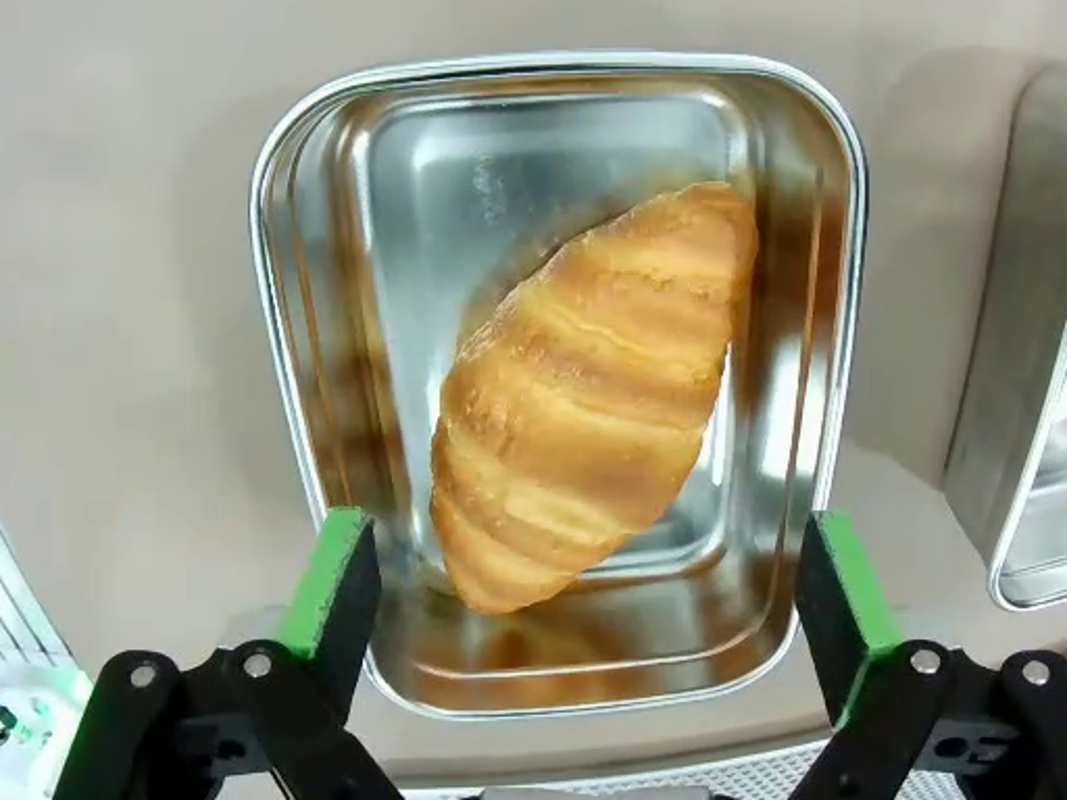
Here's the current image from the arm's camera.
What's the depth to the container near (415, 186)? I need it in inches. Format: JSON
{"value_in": 7.7}
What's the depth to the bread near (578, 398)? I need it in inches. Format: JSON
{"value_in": 7.0}
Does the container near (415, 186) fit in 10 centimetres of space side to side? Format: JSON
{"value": false}
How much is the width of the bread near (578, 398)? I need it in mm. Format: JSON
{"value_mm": 67}
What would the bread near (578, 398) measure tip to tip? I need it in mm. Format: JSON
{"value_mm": 121}
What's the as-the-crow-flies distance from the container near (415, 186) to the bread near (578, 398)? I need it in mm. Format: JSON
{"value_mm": 71}
